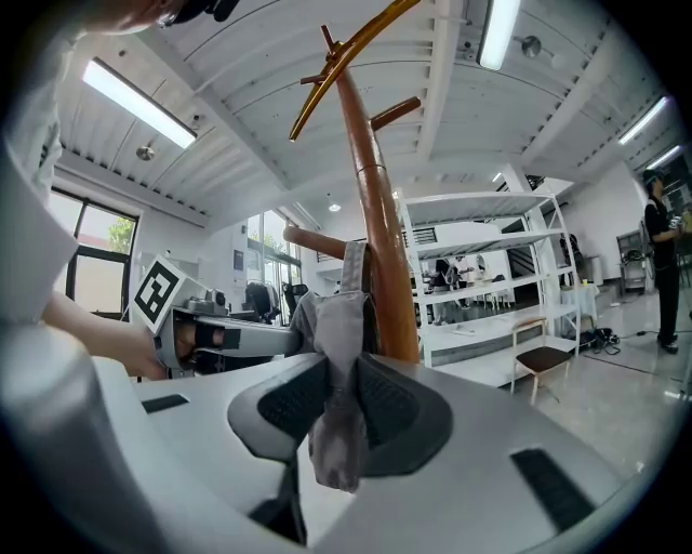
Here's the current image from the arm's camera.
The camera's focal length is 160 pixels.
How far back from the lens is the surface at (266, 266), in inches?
184.1in
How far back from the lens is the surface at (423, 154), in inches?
66.8in
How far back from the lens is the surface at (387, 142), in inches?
66.6in
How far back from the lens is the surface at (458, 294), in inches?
45.5in
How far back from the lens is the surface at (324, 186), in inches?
83.4in
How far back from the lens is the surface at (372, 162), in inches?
5.7in
